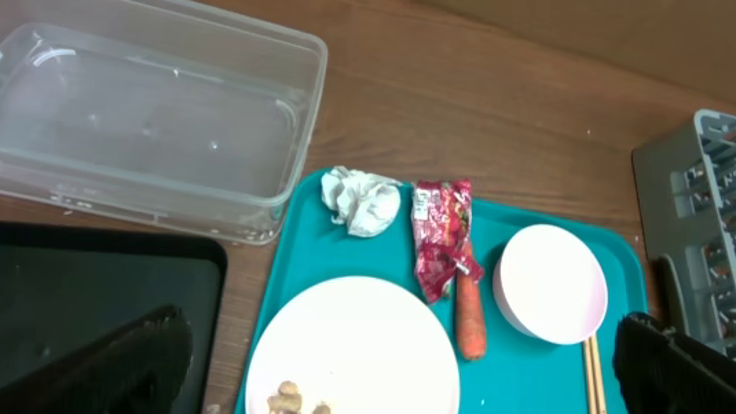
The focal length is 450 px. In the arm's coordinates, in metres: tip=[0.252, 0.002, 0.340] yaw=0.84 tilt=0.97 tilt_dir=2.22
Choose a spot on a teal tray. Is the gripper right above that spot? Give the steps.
Teal tray: pixel (527, 381)
Spot straight below the gripper: (295, 386)
Offset right in the picture ~ 0.227 m
Offset up in the picture ~ 0.009 m
Picture right, in the arm's axes = (cos(yaw), sin(yaw)) = (cos(0.84), sin(0.84)) = (0.667, 0.745)
Picture up, in the arm's axes = (-sin(yaw), cos(yaw)) = (-0.745, 0.667)
Move = offset right * picture right + offset up * picture up = 0.227 * (0.667, 0.745) + 0.009 * (-0.745, 0.667) = (0.145, 0.175) m
New position = tip + move = (0.252, 0.002) + (0.145, 0.175) = (0.397, 0.177) m
Length of the move = sqrt(0.145**2 + 0.175**2) = 0.227 m
Lined up (within 0.02 m)? 0.227 >= 0.02, so no
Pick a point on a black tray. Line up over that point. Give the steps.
Black tray: pixel (62, 282)
Spot straight below the gripper: (295, 386)
Offset right in the picture ~ -0.207 m
Offset up in the picture ~ 0.076 m
Picture right, in the arm's axes = (cos(yaw), sin(yaw)) = (cos(0.84), sin(0.84)) = (0.667, 0.745)
Picture up, in the arm's axes = (-sin(yaw), cos(yaw)) = (-0.745, 0.667)
Move = offset right * picture right + offset up * picture up = -0.207 * (0.667, 0.745) + 0.076 * (-0.745, 0.667) = (-0.195, -0.104) m
New position = tip + move = (0.252, 0.002) + (-0.195, -0.104) = (0.057, -0.102) m
Length of the move = sqrt((-0.195)**2 + (-0.104)**2) = 0.221 m
Lined up before moving (within 0.02 m)? 0.221 >= 0.02, so no
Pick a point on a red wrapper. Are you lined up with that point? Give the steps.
Red wrapper: pixel (440, 198)
Spot straight below the gripper: (295, 386)
Offset right in the picture ~ 0.129 m
Offset up in the picture ~ 0.184 m
Picture right, in the arm's axes = (cos(yaw), sin(yaw)) = (cos(0.84), sin(0.84)) = (0.667, 0.745)
Picture up, in the arm's axes = (-sin(yaw), cos(yaw)) = (-0.745, 0.667)
Move = offset right * picture right + offset up * picture up = 0.129 * (0.667, 0.745) + 0.184 * (-0.745, 0.667) = (-0.051, 0.219) m
New position = tip + move = (0.252, 0.002) + (-0.051, 0.219) = (0.201, 0.221) m
Length of the move = sqrt((-0.051)**2 + 0.219**2) = 0.225 m
Lined up (within 0.02 m)? 0.225 >= 0.02, so no
